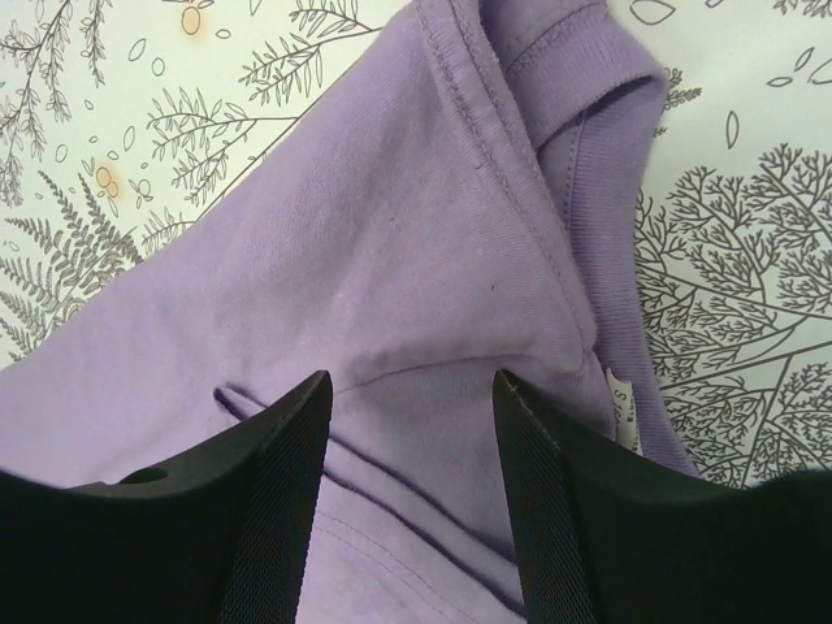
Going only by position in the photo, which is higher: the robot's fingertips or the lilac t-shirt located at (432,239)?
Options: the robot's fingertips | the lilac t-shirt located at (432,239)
the lilac t-shirt located at (432,239)
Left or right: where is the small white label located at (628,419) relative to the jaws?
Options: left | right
right
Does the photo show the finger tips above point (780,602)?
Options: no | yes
yes
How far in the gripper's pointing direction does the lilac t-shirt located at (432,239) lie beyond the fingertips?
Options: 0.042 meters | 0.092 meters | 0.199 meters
0.042 meters
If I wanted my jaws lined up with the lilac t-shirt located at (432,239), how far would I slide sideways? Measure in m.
Right: 0.006 meters
